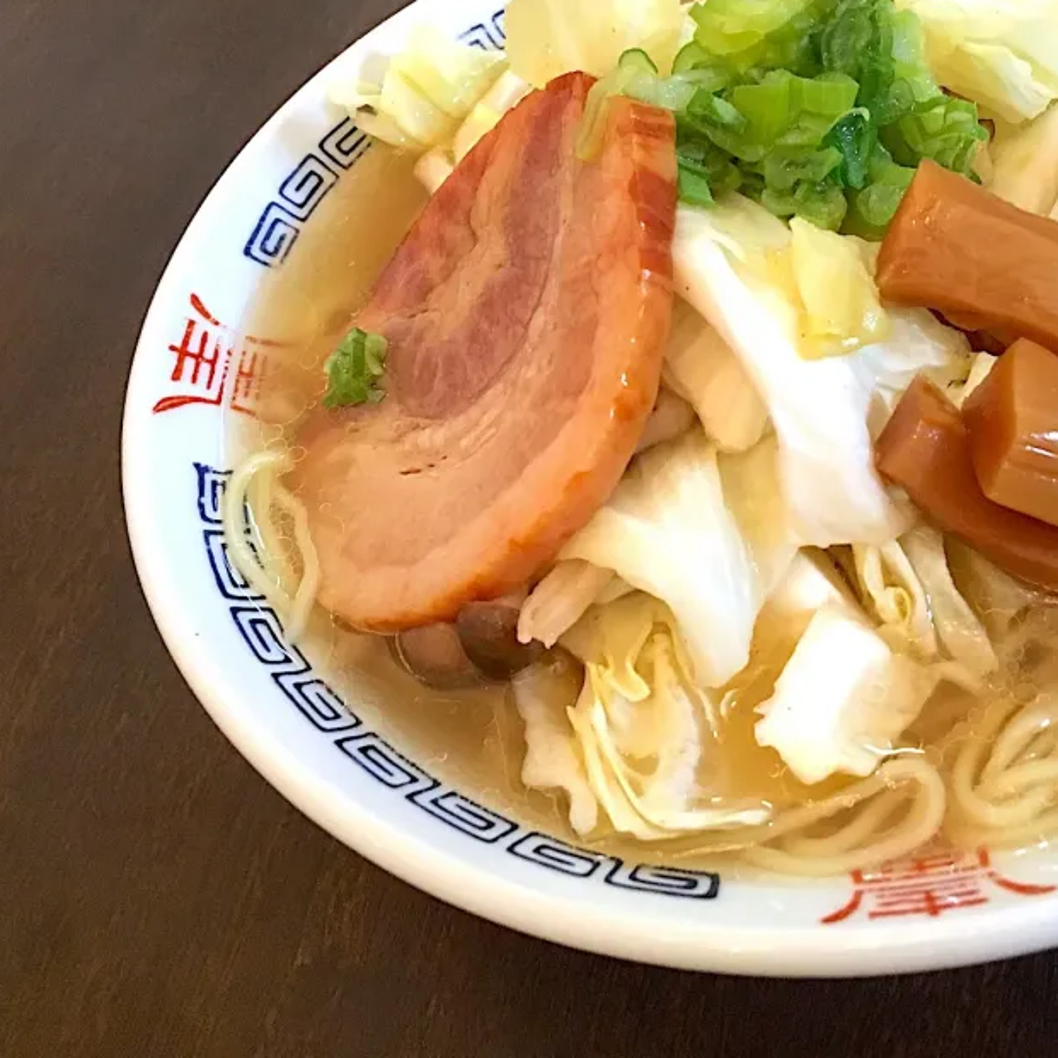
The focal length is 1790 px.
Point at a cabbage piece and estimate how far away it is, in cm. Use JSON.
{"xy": [796, 379], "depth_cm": 23.8}
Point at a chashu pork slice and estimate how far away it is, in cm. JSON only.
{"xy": [500, 365], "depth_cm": 25.7}
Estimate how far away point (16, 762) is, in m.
0.271
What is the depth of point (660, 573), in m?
0.236
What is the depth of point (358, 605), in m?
0.257
